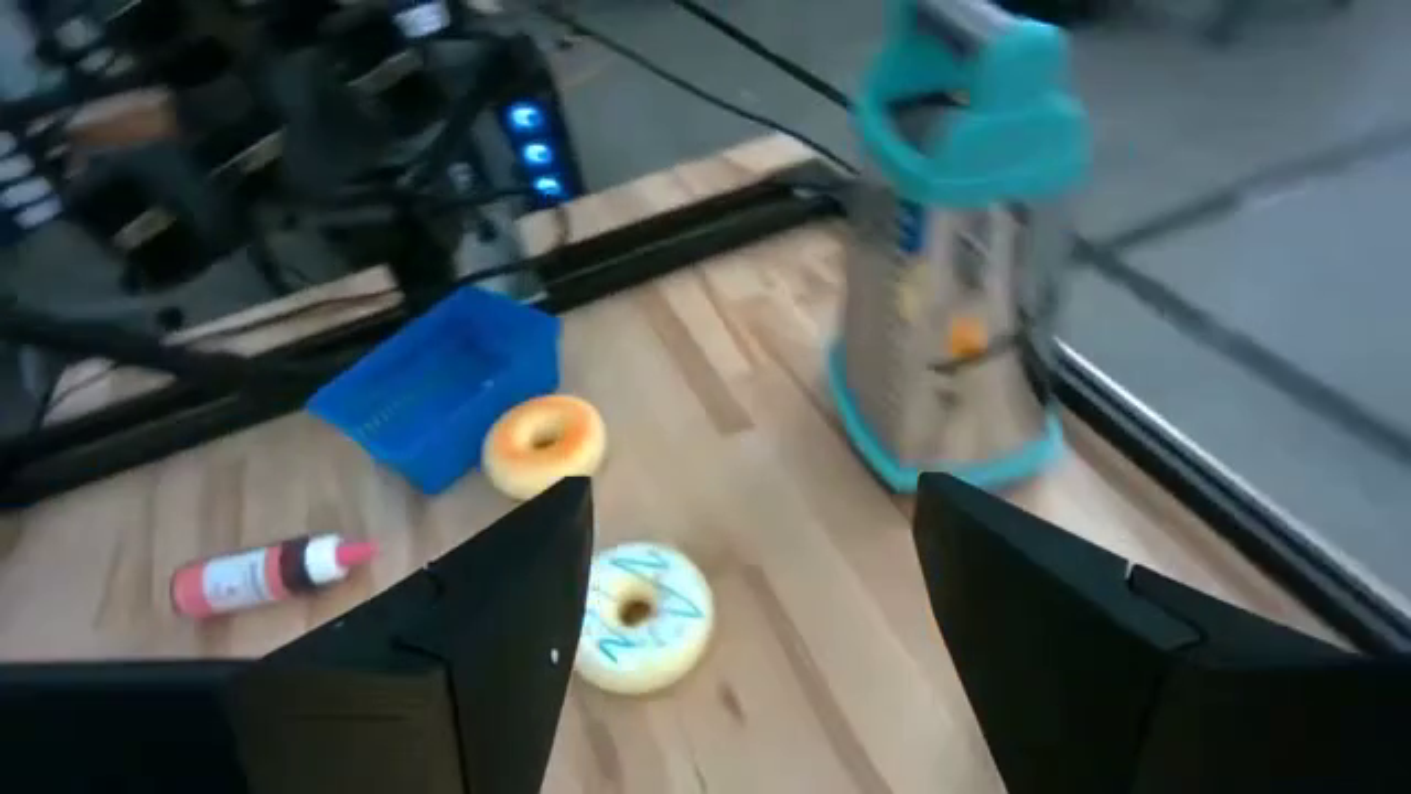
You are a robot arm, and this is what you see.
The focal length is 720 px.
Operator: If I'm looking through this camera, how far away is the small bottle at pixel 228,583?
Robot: 42.5 centimeters.
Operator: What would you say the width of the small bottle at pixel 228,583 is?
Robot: 3.3 centimeters.
